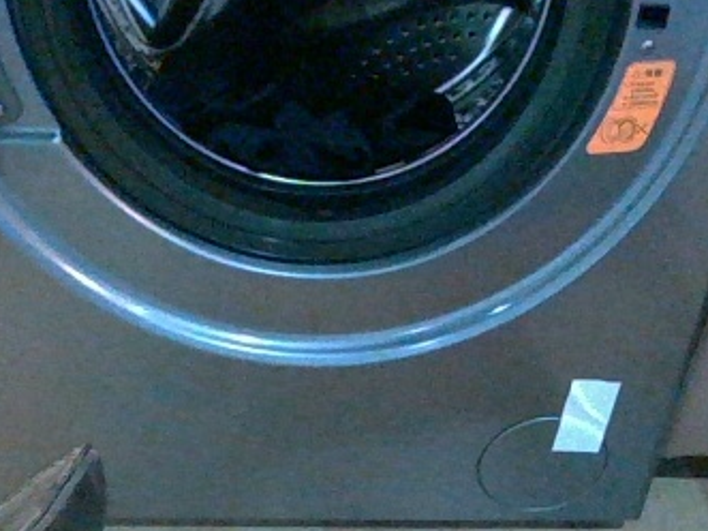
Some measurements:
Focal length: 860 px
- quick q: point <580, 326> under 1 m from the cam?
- Yes
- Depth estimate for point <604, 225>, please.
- I'd say 0.607 m.
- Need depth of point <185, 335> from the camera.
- Roughly 0.635 m from the viewpoint.
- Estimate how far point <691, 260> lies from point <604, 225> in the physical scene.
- Somewhere around 0.076 m.
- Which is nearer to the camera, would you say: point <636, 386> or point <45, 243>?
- That's point <45, 243>.
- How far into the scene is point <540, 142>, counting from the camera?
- I'd say 0.605 m.
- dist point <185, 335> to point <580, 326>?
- They're about 0.300 m apart.
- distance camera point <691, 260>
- Around 0.623 m.
